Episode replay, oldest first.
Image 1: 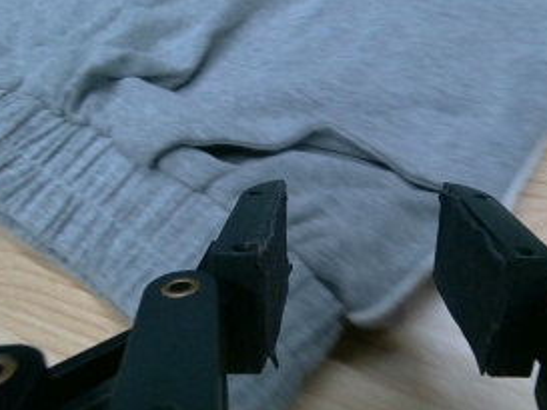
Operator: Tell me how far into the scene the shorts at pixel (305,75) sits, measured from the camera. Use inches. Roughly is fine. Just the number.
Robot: 7
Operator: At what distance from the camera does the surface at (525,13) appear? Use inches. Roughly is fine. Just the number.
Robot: 7
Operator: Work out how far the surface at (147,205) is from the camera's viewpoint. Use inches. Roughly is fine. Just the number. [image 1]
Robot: 5
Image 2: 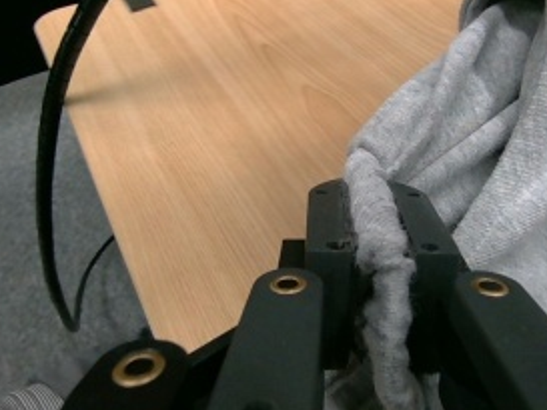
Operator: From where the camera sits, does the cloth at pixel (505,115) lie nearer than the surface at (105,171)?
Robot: Yes
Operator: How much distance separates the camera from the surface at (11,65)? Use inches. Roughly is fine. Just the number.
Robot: 48
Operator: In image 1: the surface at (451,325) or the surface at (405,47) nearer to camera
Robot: surface at (451,325)
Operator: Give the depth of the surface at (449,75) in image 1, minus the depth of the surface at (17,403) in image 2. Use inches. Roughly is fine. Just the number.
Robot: -3
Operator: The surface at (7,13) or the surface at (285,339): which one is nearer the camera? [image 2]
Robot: surface at (285,339)
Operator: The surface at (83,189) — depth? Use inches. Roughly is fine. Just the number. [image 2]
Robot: 41
